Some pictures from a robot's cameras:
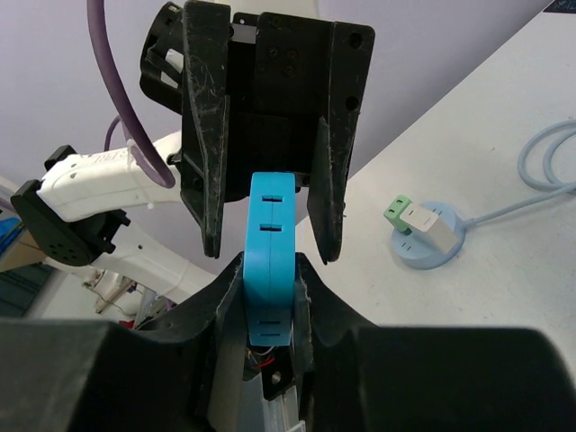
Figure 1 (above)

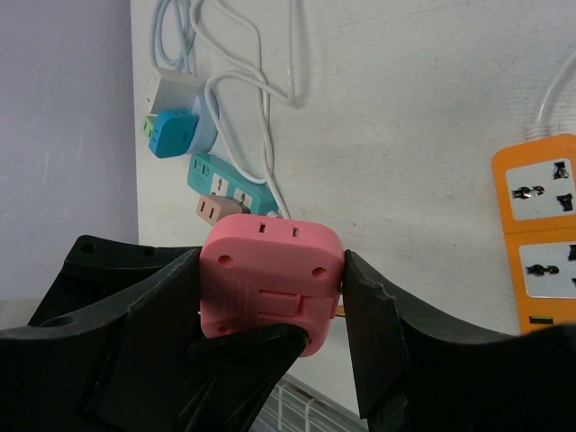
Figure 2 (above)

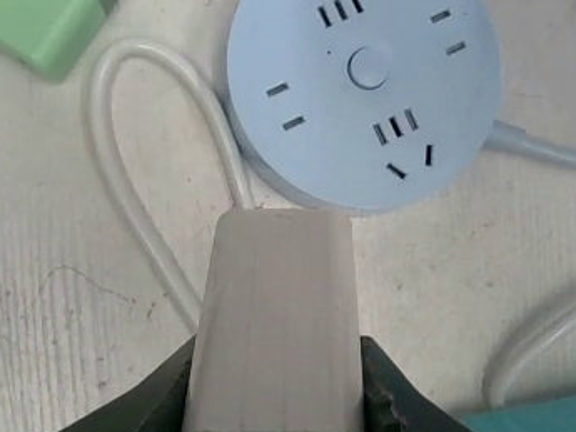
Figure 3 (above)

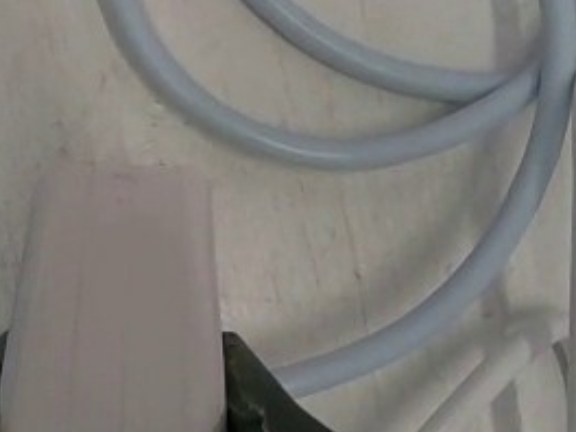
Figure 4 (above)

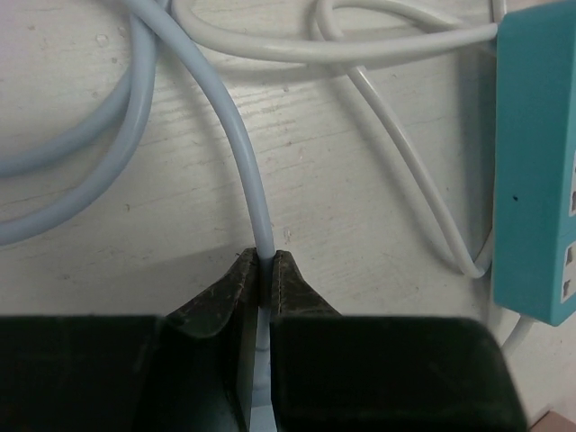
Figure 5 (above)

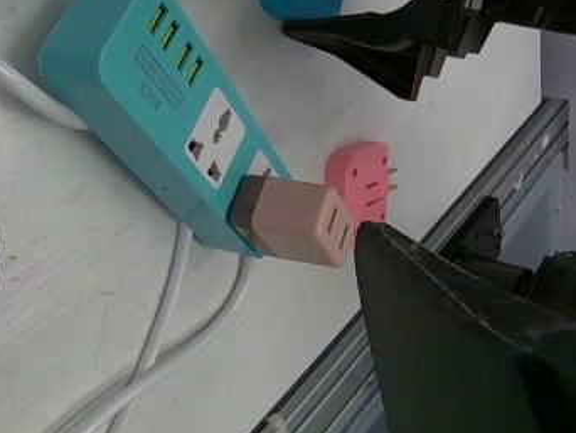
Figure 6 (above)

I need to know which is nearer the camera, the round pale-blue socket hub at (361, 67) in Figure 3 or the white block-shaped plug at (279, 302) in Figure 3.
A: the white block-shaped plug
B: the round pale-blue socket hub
A
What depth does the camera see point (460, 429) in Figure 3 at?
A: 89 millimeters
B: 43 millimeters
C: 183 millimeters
A
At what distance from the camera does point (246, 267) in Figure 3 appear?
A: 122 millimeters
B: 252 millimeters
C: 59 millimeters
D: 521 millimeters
A
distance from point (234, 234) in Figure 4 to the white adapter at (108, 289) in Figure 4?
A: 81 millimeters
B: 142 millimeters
A
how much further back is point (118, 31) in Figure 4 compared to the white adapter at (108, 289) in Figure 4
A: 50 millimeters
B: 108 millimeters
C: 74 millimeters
C
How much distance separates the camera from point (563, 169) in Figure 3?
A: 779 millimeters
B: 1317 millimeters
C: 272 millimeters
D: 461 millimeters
C
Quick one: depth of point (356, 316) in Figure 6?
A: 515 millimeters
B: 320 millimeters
A
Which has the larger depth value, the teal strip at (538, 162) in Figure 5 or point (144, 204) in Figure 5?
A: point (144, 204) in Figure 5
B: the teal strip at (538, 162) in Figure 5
B
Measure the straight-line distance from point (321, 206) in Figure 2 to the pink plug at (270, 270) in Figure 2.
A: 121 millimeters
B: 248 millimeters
B
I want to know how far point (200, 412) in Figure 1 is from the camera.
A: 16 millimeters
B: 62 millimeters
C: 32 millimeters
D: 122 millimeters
B
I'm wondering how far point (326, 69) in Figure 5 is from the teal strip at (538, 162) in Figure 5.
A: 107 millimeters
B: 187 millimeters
A
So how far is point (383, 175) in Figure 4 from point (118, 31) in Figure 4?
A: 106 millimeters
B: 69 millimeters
B
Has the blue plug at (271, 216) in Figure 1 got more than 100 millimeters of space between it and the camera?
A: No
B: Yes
B
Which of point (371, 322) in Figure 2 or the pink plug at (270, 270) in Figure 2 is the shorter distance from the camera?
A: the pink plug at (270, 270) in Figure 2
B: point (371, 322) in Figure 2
B
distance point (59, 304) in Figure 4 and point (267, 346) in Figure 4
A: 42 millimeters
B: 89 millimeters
B
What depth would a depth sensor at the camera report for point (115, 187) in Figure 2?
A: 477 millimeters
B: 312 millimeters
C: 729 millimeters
C
